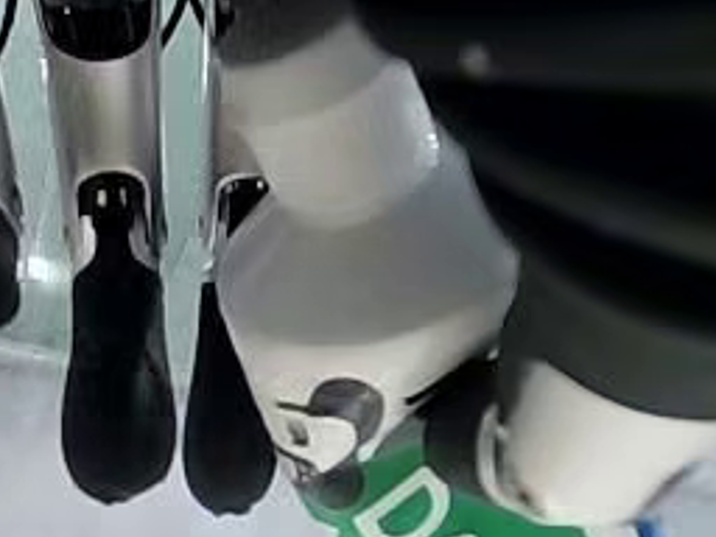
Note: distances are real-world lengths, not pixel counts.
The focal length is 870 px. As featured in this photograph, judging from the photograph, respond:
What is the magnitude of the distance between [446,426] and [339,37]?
5.2cm

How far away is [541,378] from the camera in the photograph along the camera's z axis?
9.1cm

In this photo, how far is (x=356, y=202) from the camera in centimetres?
10.0

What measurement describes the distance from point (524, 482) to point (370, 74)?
0.050m

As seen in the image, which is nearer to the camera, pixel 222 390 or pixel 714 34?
pixel 714 34

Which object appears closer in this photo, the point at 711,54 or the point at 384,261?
the point at 711,54

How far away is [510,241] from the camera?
8.6 cm

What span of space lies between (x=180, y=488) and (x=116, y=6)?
1.303 feet

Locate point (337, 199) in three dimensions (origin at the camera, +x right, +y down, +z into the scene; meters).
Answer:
(-0.003, -0.007, 0.099)

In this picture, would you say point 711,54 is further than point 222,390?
No

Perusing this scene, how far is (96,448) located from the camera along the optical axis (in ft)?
0.389

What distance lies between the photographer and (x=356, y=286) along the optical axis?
101mm

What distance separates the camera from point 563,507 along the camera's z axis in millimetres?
105

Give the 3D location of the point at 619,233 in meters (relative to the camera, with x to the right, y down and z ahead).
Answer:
(0.021, -0.003, 0.078)

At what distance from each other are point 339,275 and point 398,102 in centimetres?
2.1

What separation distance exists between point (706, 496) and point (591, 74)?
596 millimetres

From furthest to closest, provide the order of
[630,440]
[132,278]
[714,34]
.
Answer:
[132,278] > [630,440] > [714,34]

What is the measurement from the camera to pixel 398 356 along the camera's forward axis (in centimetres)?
10.4

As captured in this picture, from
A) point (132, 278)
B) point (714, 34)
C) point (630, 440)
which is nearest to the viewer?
point (714, 34)

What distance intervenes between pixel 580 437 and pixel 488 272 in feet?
0.067

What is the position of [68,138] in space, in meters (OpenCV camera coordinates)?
(-0.046, -0.021, 0.133)

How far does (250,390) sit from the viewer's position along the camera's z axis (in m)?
0.117

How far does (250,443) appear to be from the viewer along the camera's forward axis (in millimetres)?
126
